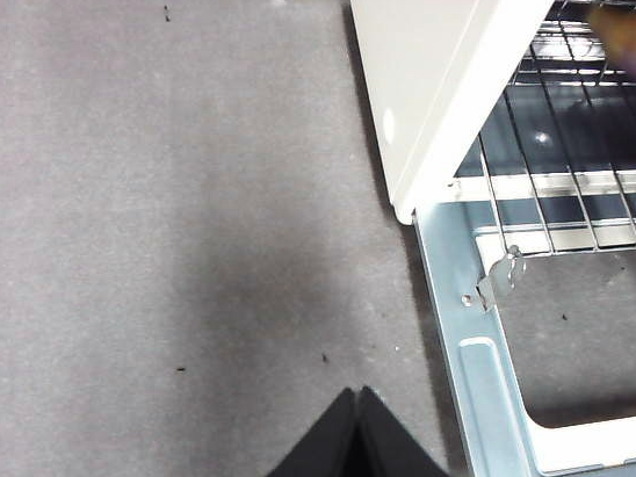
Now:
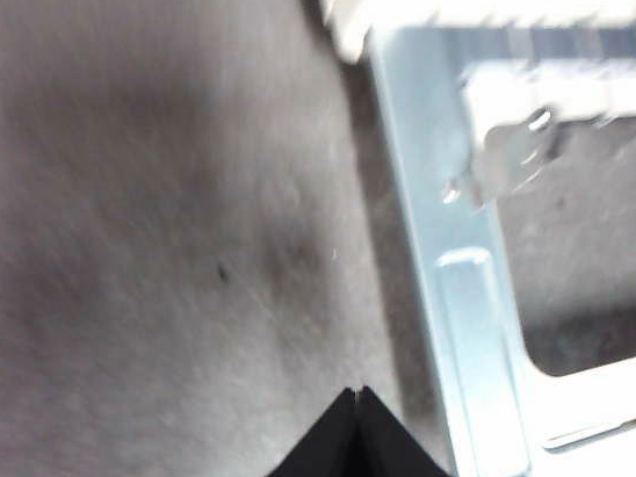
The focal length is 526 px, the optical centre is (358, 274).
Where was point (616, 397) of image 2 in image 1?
[597, 445]
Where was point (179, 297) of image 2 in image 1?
[297, 372]
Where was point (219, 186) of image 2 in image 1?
[325, 304]
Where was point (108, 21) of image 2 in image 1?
[265, 211]
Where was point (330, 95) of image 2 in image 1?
[395, 248]
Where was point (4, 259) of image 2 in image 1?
[200, 345]
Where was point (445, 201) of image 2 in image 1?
[463, 306]
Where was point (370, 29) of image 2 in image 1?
[416, 210]
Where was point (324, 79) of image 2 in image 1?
[391, 238]
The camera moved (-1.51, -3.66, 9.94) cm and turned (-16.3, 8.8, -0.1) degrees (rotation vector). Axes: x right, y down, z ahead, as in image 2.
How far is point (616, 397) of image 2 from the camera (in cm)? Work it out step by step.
In image 1: (597, 445)
Lens distortion: small
With the camera's turn undone = (597, 445) rotated by (16.3, -8.8, 0.1) degrees = (496, 285)
Disparity in x = 496 − 616 = -120 px
Pixels from centre = 496 − 358 = 138 px
Depth = (focal length × move right − pixels from centre × move ahead) / disparity = (526 × (-1.51) − 138 × 9.94) / (-120) = (-794.26 − 1371.72) / (-120) = -2165.98 / (-120) = 18.0 cm
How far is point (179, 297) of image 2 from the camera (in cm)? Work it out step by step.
In image 1: (297, 372)
Lens distortion: small
With the camera's turn undone = (297, 372) rotated by (16.3, -8.8, 0.1) degrees = (214, 221)
Disparity in y = 221 − 297 = -76 px
Pixels from centre = 221 − 274 = -53 px
Depth = (focal length × move down − pixels from centre × move ahead) / disparity = (526 × (-3.66) − (-53) × 9.94) / (-76) = (-1925.16 − (-526.82)) / (-76) = -1398.34 / (-76) = 18.4 cm
